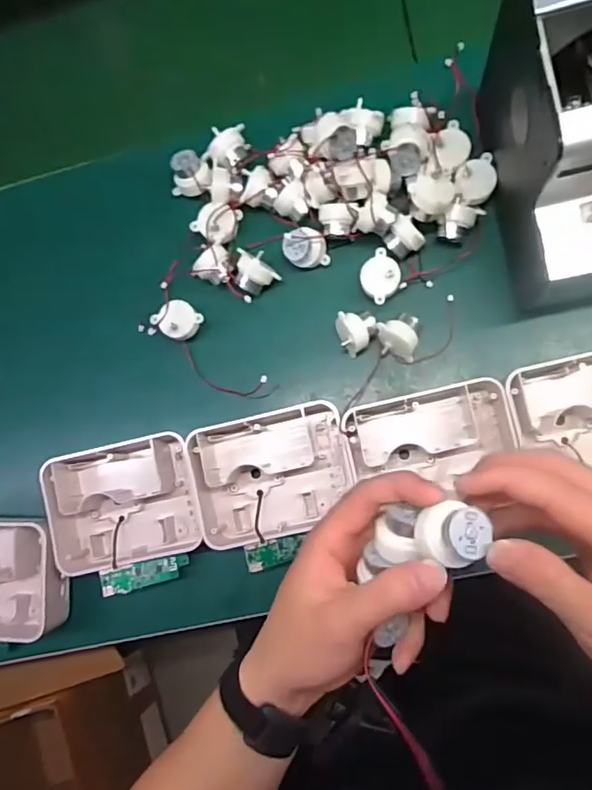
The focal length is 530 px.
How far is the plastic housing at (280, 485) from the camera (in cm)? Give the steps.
Endpoints: (196, 490), (348, 454)
Actual size ~ 12.9 cm
Apparent size = sqrt((348 - 196)**2 + (490 - 454)**2) = 156 px
Depth = focal length * actual size / apparent size = 530 * 12.9 / 156 = 43.8 cm
